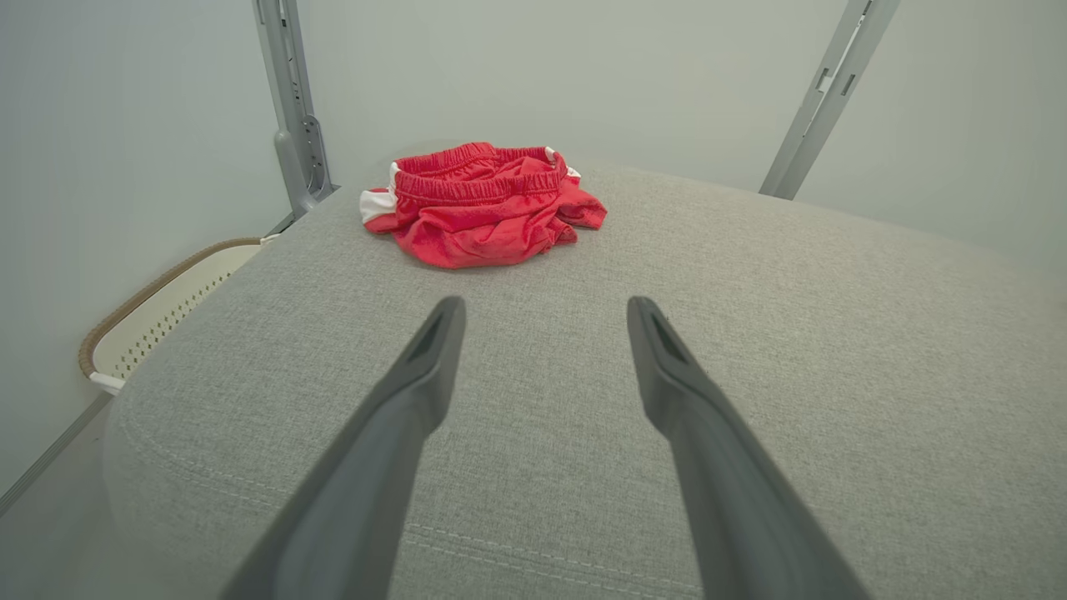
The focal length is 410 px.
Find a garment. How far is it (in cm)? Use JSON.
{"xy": [479, 205], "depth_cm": 32.3}
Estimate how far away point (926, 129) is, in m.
0.714
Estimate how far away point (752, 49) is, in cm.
69.5
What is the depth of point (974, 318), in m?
0.348
